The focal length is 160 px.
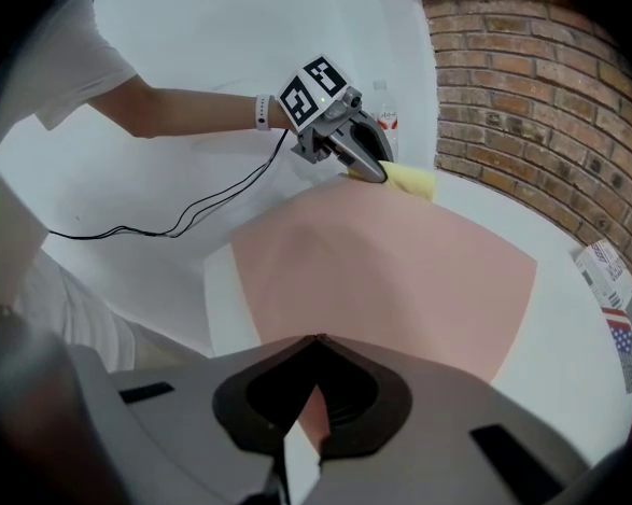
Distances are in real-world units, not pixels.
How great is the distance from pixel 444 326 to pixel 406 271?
0.055 metres

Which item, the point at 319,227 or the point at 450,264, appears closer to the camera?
the point at 450,264

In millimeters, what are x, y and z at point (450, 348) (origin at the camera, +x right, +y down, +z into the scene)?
(102, 72, 92)

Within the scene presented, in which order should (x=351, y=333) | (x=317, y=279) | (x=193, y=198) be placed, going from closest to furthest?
(x=351, y=333) < (x=317, y=279) < (x=193, y=198)

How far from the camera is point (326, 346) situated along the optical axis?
0.088 meters

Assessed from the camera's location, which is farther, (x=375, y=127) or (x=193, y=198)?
(x=193, y=198)

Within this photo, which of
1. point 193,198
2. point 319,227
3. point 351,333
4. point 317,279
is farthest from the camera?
point 193,198

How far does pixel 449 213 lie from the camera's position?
0.505 ft

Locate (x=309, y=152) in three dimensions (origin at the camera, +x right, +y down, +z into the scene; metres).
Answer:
(-0.010, -0.158, 0.235)

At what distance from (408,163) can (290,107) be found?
0.420 meters

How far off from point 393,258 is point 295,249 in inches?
3.82

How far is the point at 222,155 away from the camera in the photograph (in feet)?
1.034

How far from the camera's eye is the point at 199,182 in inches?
12.40

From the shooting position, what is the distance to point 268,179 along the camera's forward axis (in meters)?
0.398

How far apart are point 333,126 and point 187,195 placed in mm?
342

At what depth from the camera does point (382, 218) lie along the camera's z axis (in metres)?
0.175

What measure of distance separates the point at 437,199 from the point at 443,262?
217 millimetres

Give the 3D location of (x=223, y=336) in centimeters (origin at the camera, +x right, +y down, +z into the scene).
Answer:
(-12.6, 11.4, 19.0)

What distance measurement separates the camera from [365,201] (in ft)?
0.664

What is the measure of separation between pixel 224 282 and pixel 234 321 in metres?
0.087

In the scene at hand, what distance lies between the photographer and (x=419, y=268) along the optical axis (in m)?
0.130

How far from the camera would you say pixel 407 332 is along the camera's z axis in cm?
10.6
